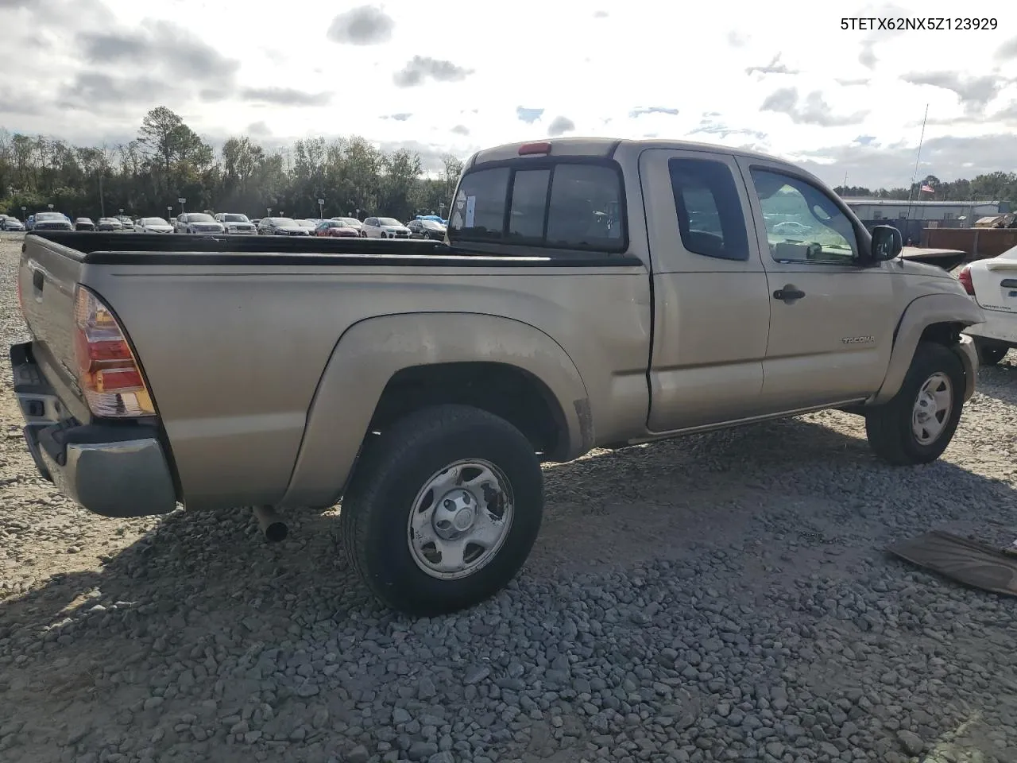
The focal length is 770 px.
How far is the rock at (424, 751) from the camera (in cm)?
251.4
